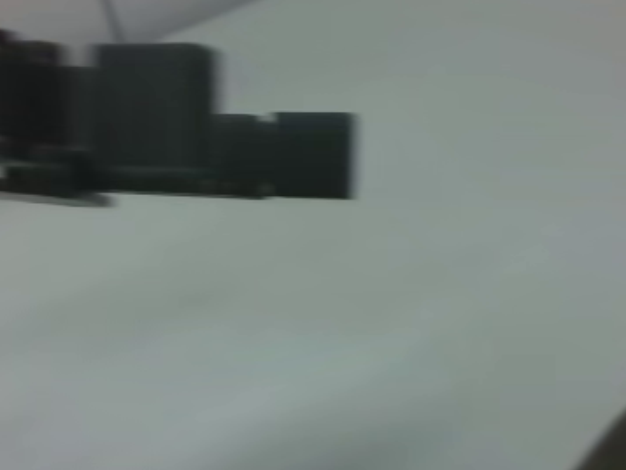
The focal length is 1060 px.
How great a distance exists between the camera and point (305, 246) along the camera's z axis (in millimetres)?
448

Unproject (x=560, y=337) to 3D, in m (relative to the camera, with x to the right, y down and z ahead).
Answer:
(0.083, 0.035, 0.359)

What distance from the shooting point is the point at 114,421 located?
0.376m

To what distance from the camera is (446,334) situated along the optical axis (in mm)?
374

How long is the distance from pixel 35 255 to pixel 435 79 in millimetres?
224

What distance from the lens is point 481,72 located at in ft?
1.824

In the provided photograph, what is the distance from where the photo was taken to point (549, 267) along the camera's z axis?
1.296ft

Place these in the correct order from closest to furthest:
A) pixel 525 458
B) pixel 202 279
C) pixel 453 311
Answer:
pixel 525 458, pixel 453 311, pixel 202 279

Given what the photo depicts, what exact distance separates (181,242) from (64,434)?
12.3 centimetres

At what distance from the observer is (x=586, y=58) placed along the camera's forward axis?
1.781ft

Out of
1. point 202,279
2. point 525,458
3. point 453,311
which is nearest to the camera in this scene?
point 525,458

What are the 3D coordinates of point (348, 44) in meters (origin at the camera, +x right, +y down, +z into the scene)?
(0.020, -0.111, 0.632)

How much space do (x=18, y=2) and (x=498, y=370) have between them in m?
0.467

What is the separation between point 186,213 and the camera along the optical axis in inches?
19.60

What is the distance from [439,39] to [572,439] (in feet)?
1.100

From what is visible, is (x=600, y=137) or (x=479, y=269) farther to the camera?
(x=600, y=137)

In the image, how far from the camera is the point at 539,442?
0.319m

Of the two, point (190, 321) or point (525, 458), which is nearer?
point (525, 458)

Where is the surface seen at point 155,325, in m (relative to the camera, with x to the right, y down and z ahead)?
(-0.063, 0.036, 0.422)

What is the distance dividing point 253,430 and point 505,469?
0.285 feet

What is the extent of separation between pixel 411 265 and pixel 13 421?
16.2 cm

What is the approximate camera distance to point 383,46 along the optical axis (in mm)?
617

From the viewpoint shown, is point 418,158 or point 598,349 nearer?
point 598,349
